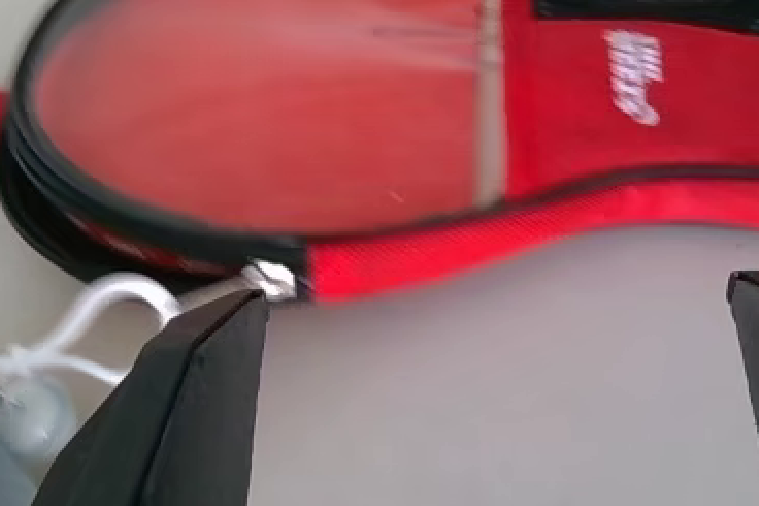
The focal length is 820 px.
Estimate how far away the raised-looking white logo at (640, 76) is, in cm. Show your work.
Physical size ≈ 1.6 cm
Opposite edges: (612, 79), (661, 75)
Size in the image = sqrt((661 - 612)^2 + (79 - 75)^2) = 49 px
Depth = focal length * physical size / size in the image = 820 * 1.6 / 49 = 26.8 cm
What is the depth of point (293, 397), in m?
0.212
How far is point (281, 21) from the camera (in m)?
0.296
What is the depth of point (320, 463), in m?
0.201
